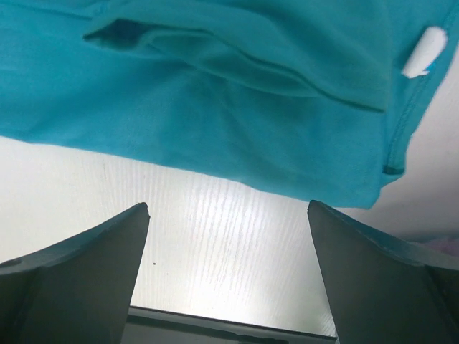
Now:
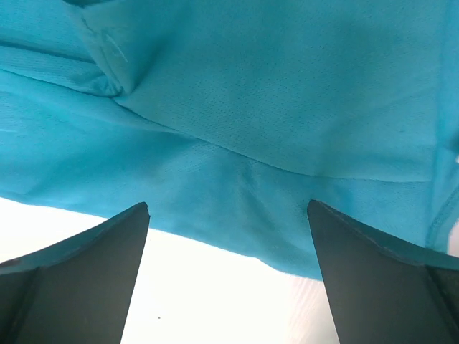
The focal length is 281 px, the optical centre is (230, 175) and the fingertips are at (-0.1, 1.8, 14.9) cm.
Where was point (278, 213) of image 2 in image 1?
[257, 134]
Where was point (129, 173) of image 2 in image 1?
[123, 103]
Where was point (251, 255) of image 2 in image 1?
[237, 179]
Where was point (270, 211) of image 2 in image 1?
[250, 132]
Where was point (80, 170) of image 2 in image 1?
[78, 104]
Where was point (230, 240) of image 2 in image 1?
[217, 165]
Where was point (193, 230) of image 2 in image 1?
[182, 159]
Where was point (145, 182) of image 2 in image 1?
[137, 111]
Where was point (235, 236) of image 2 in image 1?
[220, 158]
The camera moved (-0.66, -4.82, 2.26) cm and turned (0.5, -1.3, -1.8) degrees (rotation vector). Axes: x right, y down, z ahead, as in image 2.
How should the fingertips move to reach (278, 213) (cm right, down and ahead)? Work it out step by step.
Match in image 1: (257, 134)
Lens distortion: small
Corrected for the turn = (257, 134) rotated by (-0.5, 1.3, 1.8) degrees = (265, 137)
Disparity in y = 137 − 213 = -76 px
Pixels from centre = 137 − 175 = -38 px
Depth = (focal length × move down − pixels from centre × move ahead) / disparity = (281 × (-4.82) − (-38) × 2.26) / (-76) = (-1354.42 − (-85.88)) / (-76) = -1268.54 / (-76) = 16.7 cm
Right of the camera = (x − centre x) × depth / focal length = (278 − 230) × 16.7 / 281 = 2.9 cm
Down from the camera = (y − centre y) × depth / focal length = (213 − 175) × 16.7 / 281 = 2.3 cm
From the fingertips = (right, down, depth) − fingertips = (2.9, 2.3, 16.7) − (-0.1, 1.8, 14.9) = (3.0, 0.5, 1.8) cm
Would closing now pinch that exact spot? maybe
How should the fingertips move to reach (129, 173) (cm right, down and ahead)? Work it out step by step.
Match in image 1: (123, 103)
Lens distortion: small
Corrected for the turn = (123, 103) rotated by (-0.5, 1.3, 1.8) degrees = (133, 103)
Disparity in y = 103 − 173 = -70 px
Pixels from centre = 103 − 175 = -72 px
Depth = (focal length × move down − pixels from centre × move ahead) / disparity = (281 × (-4.82) − (-72) × 2.26) / (-70) = (-1354.42 − (-162.72)) / (-70) = -1191.7 / (-70) = 17.0 cm
Right of the camera = (x − centre x) × depth / focal length = (129 − 230) × 17.0 / 281 = -6.1 cm
Down from the camera = (y − centre y) × depth / focal length = (173 − 175) × 17.0 / 281 = -0.1 cm
From the fingertips = (right, down, depth) − fingertips = (-6.1, -0.1, 17.0) − (-0.1, 1.8, 14.9) = (-6.0, -1.9, 2.1) cm
Would closing now pinch that exact spot? no
